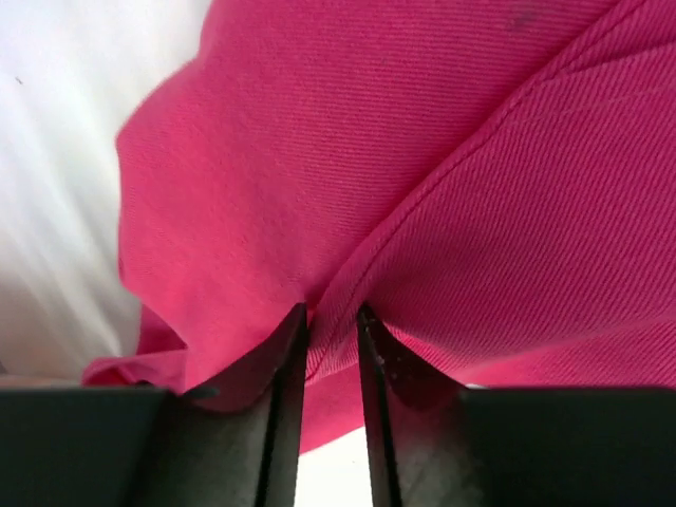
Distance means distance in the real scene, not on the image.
- how far apart point column 357, row 263 and point column 392, row 35
A rough figure will do.
- 67mm
- how far apart point column 233, row 168 and point column 587, row 247
A rough figure will do.
- 115mm
- how far apart point column 506, row 351 and point column 580, row 275
A rough figure will do.
- 31mm
- If I'm looking through this camera, how far away is point column 580, row 275? A rough figure will do.
- 108mm
- Which one's nearer, point column 392, row 35 or point column 233, row 168?
- point column 392, row 35
